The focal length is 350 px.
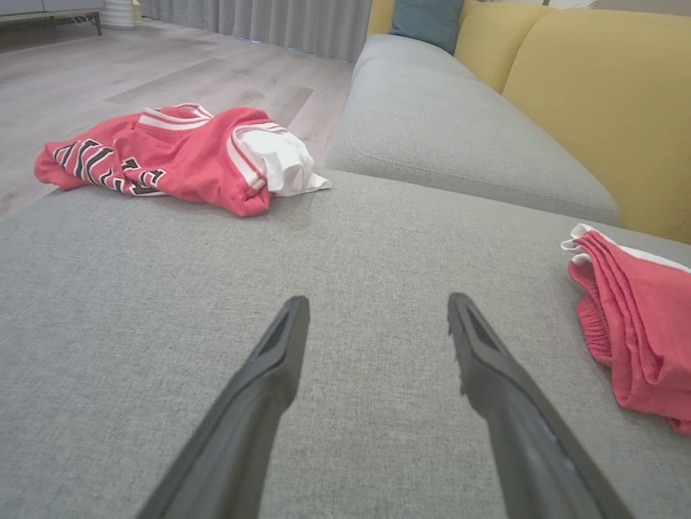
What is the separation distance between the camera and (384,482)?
0.502ft

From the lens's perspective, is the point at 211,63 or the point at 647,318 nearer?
the point at 647,318

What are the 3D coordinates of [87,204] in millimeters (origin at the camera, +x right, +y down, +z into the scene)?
(-211, -45, 301)

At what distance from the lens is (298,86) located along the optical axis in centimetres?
226.1

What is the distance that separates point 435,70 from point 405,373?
139.0 cm

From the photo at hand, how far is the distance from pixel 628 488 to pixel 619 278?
0.127m

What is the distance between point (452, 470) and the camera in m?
0.159

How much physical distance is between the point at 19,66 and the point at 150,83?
57.0 centimetres

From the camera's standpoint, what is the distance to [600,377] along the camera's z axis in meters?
0.208

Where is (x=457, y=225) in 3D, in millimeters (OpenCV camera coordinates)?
(111, -33, 341)

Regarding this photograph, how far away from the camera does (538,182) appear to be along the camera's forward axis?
0.602 metres

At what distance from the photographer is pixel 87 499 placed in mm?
138

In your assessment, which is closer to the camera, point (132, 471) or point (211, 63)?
point (132, 471)

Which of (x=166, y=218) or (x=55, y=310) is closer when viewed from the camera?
(x=55, y=310)

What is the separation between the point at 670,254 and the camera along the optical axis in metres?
0.376

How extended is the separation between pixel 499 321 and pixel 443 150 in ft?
1.482

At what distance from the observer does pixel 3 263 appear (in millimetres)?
236

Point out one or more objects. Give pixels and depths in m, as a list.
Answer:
- garment (215,161): 0.324 m
- grey cushion (448,137): 0.650 m
- wooden floor (1,94): 1.395 m
